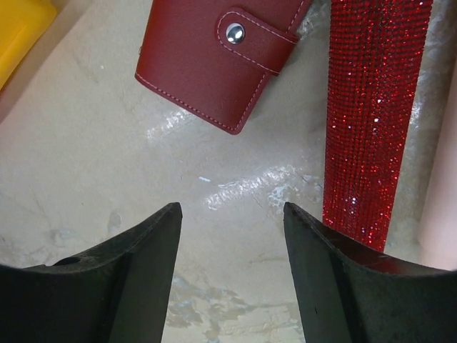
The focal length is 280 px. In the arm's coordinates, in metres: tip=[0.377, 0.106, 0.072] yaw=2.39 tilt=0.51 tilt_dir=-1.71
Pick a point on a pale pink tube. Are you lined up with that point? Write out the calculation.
Pale pink tube: at (438, 223)
Spot straight below the gripper: (257, 165)
Gap right in the image ≈ 0.109 m
Gap up in the image ≈ -0.010 m
Image right, in the arm's axes = (cos(yaw), sin(yaw)) = (cos(2.39), sin(2.39)) = (-0.731, 0.683)
Image up, in the arm's axes = (-sin(yaw), cos(yaw)) = (-0.683, -0.731)
Move = gap right × image right + gap up × image up = 0.109 × (-0.731, 0.683) + (-0.010) × (-0.683, -0.731) = (-0.073, 0.082) m
New position = tip + move = (0.377, 0.106) + (-0.073, 0.082) = (0.304, 0.188) m
Length of the move = √((-0.073)² + 0.082²) = 0.110 m
Lined up (within 0.02 m)? 0.110 ≥ 0.02, so no
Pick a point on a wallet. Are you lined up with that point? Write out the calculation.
Wallet: at (211, 53)
Spot straight below the gripper: (257, 165)
Gap right in the image ≈ -0.023 m
Gap up in the image ≈ 0.073 m
Image right, in the arm's axes = (cos(yaw), sin(yaw)) = (cos(2.39), sin(2.39)) = (-0.731, 0.683)
Image up, in the arm's axes = (-sin(yaw), cos(yaw)) = (-0.683, -0.731)
Move = gap right × image right + gap up × image up = -0.023 × (-0.731, 0.683) + 0.073 × (-0.683, -0.731) = (-0.033, -0.069) m
New position = tip + move = (0.377, 0.106) + (-0.033, -0.069) = (0.344, 0.037) m
Length of the move = √((-0.033)² + (-0.069)²) = 0.076 m
Lined up (within 0.02 m)? 0.076 ≥ 0.02, so no
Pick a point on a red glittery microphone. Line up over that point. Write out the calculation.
Red glittery microphone: at (376, 35)
Spot straight below the gripper: (257, 165)
Gap right in the image ≈ 0.055 m
Gap up in the image ≈ 0.083 m
Image right, in the arm's axes = (cos(yaw), sin(yaw)) = (cos(2.39), sin(2.39)) = (-0.731, 0.683)
Image up, in the arm's axes = (-sin(yaw), cos(yaw)) = (-0.683, -0.731)
Move = gap right × image right + gap up × image up = 0.055 × (-0.731, 0.683) + 0.083 × (-0.683, -0.731) = (-0.097, -0.023) m
New position = tip + move = (0.377, 0.106) + (-0.097, -0.023) = (0.280, 0.083) m
Length of the move = √((-0.097)² + (-0.023)²) = 0.100 m
Lined up to begin with (within 0.02 m)? 0.100 ≥ 0.02, so no
